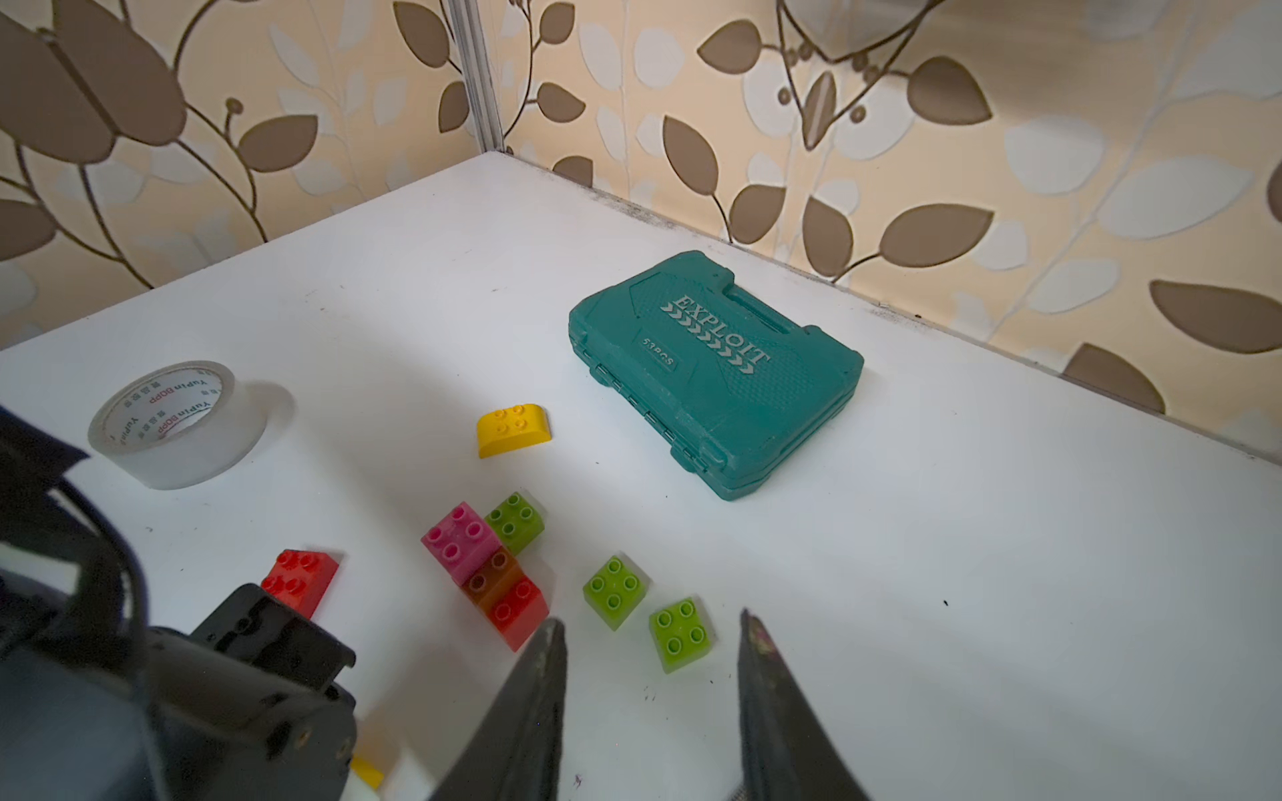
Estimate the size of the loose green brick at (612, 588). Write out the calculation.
True span ≈ 3.4 cm
Edge pixels: (597, 573), (632, 609)
Span in the image = √((632 − 597)² + (609 − 573)²) = 50 px
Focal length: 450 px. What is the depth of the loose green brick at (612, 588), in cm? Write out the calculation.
Distance from the camera = focal length × true span ÷ span in the image = 450 × 3.4 ÷ 50 = 30.6 cm
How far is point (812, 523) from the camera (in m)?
0.371
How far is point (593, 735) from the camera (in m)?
0.275
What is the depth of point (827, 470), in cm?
40.5
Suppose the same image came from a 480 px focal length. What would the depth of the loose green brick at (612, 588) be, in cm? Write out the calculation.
Distance from the camera = focal length × true span ÷ span in the image = 480 × 3.4 ÷ 50 = 32.6 cm
